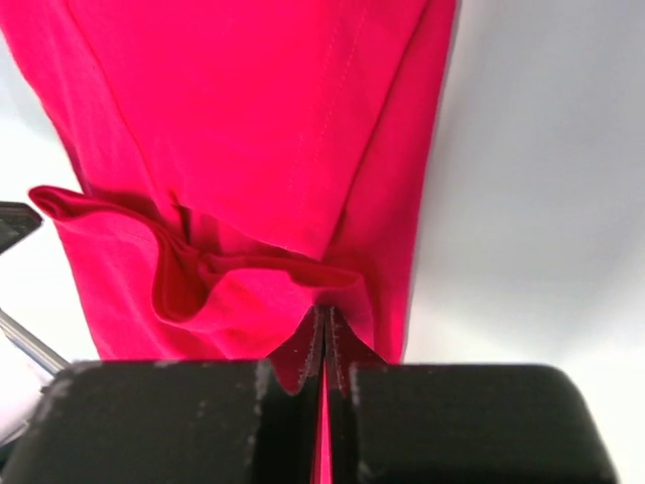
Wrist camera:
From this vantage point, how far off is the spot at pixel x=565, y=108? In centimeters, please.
10.6 centimeters

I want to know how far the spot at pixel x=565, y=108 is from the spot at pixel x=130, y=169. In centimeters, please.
19.0 centimeters

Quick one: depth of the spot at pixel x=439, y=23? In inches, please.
4.1 inches

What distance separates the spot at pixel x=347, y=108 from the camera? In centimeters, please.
12.3 centimeters

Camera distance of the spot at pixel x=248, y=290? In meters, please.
0.179 meters

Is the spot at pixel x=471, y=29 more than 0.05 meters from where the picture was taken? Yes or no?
Yes

